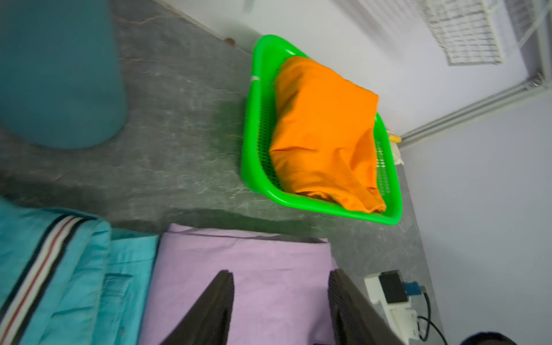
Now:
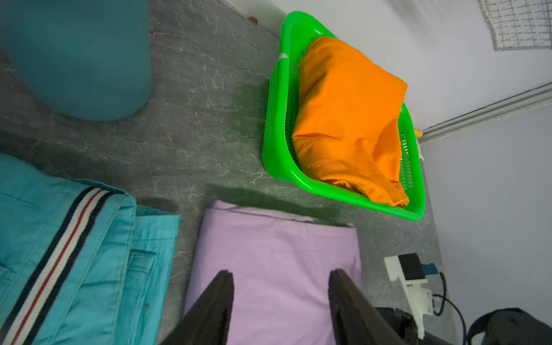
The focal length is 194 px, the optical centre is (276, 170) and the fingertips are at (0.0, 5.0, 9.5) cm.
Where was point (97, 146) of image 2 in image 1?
[71, 173]
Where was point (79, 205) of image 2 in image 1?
[50, 234]
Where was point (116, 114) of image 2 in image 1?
[91, 141]
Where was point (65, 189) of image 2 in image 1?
[36, 220]
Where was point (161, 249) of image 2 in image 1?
[137, 271]
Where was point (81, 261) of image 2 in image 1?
[53, 289]
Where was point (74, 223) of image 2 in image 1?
[44, 253]
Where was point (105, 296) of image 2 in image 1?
[78, 323]
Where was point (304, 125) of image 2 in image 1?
[280, 140]
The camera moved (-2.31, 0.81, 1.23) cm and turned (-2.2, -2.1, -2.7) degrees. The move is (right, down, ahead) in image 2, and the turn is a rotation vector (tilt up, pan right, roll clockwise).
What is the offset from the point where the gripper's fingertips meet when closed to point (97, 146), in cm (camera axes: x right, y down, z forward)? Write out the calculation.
In image 1: (71, 173)
Lens distortion: small
Without the rotation = (71, 173) rotated by (2.2, 2.1, 2.7) degrees = (86, 156)
Disparity in x = 86 − 97 = -11 px
Pixels from centre = 86 − 276 = -190 px
Depth = (focal length × move right − pixels from centre × move ahead) ÷ disparity = (194 × (-2.31) − (-190) × 1.23) ÷ (-11) = (-448.14 − (-233.7)) ÷ (-11) = -214.44 ÷ (-11) = 19.5 cm
Right of the camera ≈ -18.2 cm
Down from the camera ≈ -2.3 cm
Offset = (right, down, depth) − fingertips = (-18.2, -2.3, 19.5) − (0.0, 5.0, 9.5) = (-18.2, -7.3, 10.0) cm
Is that point where the fingertips would close? no
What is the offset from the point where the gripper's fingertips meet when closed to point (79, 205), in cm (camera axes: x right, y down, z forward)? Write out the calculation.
In image 1: (50, 234)
Lens distortion: small
Without the rotation = (50, 234) rotated by (2.2, 2.1, 2.7) degrees = (66, 213)
Disparity in x = 66 − 79 = -13 px
Pixels from centre = 66 − 276 = -210 px
Depth = (focal length × move right − pixels from centre × move ahead) ÷ disparity = (194 × (-2.31) − (-210) × 1.23) ÷ (-13) = (-448.14 − (-258.3)) ÷ (-13) = -189.84 ÷ (-13) = 14.6 cm
Right of the camera ≈ -15.0 cm
Down from the camera ≈ 2.5 cm
Offset = (right, down, depth) − fingertips = (-15.0, 2.5, 14.6) − (0.0, 5.0, 9.5) = (-15.0, -2.5, 5.1) cm
Is that point where the fingertips would close? no
